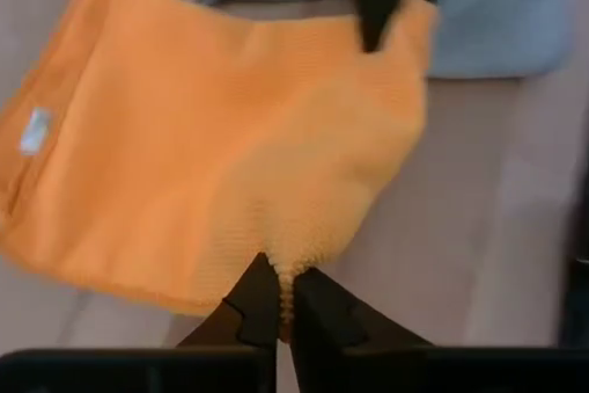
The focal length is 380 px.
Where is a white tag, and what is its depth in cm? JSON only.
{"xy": [36, 130], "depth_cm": 17.1}
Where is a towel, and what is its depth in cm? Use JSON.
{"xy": [200, 138], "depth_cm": 17.8}
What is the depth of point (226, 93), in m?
0.179
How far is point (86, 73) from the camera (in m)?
0.175
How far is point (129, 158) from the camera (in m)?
0.174
